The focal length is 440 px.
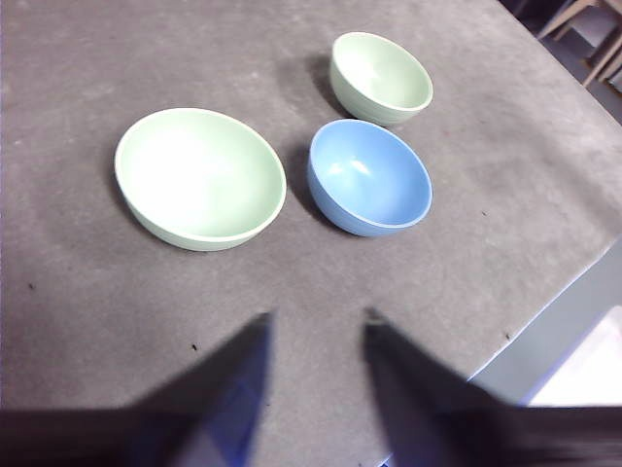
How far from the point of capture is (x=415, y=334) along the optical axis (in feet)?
1.404

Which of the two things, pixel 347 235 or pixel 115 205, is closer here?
pixel 115 205

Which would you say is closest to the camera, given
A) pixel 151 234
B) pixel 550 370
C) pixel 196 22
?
pixel 151 234

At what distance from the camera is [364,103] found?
53.1cm

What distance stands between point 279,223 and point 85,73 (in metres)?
0.245

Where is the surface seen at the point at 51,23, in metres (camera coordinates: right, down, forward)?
(-0.277, -0.219, 0.460)

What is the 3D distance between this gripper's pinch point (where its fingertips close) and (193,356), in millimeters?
246

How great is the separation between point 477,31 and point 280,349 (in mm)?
761

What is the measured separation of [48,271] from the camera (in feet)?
1.091

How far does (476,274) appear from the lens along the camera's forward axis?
19.77 inches

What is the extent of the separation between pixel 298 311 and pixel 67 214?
208 millimetres

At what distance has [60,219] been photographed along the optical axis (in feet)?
1.172

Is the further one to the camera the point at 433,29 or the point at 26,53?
the point at 433,29

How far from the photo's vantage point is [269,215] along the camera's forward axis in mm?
369

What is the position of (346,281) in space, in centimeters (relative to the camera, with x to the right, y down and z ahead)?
(2.8, 4.6, 43.0)

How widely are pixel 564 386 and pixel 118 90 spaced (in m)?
0.547

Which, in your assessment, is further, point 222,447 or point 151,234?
point 151,234

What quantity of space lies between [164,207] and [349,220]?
0.166 meters

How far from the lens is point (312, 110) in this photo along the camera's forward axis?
54.7cm

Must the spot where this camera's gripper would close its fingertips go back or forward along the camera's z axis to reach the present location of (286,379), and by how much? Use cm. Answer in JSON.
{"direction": "forward", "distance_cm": 23.4}

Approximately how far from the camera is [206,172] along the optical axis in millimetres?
421

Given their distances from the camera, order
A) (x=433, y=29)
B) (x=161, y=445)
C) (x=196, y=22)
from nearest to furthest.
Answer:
(x=161, y=445) < (x=196, y=22) < (x=433, y=29)

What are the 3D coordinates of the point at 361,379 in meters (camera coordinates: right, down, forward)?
(0.037, 0.126, 0.382)

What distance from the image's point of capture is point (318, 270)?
42.5 centimetres

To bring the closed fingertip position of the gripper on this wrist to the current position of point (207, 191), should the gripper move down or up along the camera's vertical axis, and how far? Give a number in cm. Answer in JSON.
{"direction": "up", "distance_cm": 7.0}

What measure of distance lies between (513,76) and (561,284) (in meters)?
0.435

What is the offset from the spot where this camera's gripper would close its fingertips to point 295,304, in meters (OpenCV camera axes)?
(-0.021, 0.033, 0.274)
